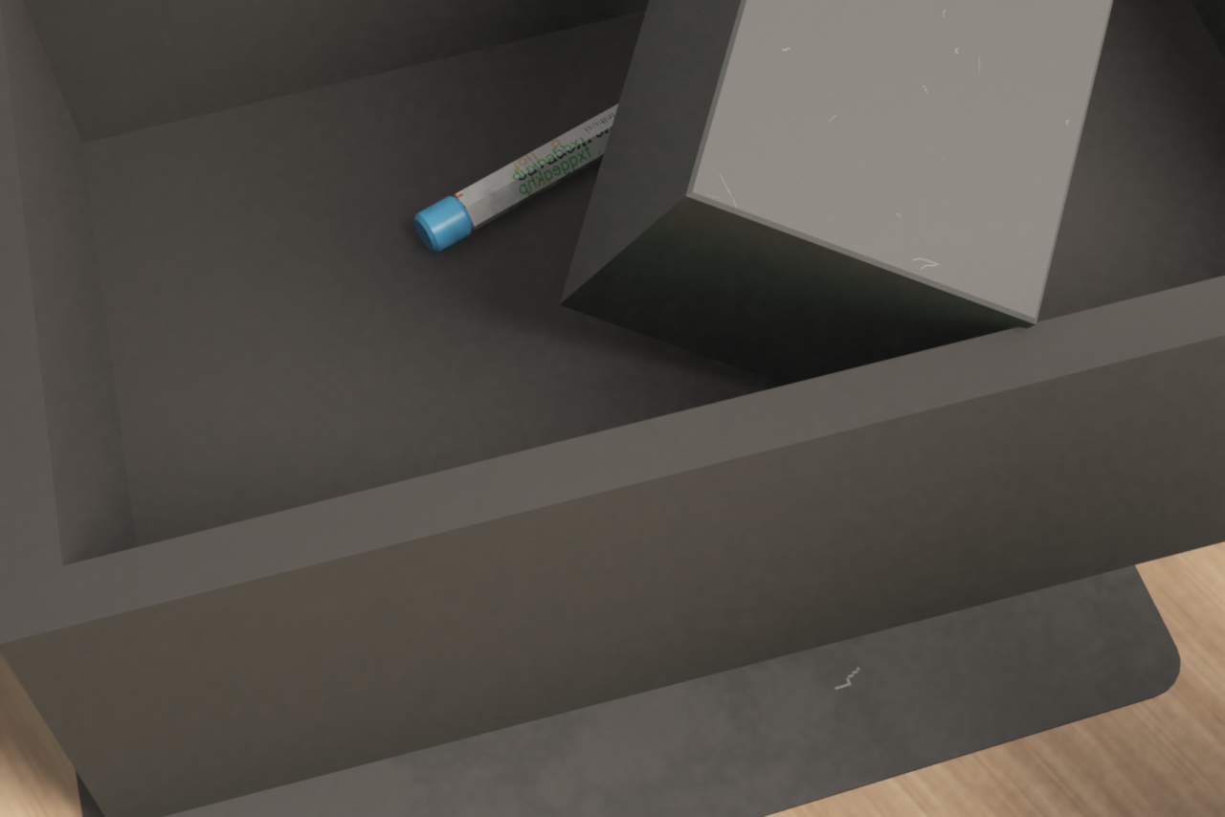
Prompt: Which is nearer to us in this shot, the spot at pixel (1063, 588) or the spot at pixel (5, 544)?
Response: The spot at pixel (5, 544)

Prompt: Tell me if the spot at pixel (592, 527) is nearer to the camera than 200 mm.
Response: No

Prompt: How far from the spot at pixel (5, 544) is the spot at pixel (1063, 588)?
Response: 211 mm

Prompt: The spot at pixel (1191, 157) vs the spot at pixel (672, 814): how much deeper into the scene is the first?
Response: 83 mm

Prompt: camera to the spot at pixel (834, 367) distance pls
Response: 455 mm

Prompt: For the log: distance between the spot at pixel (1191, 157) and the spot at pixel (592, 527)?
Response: 200 mm

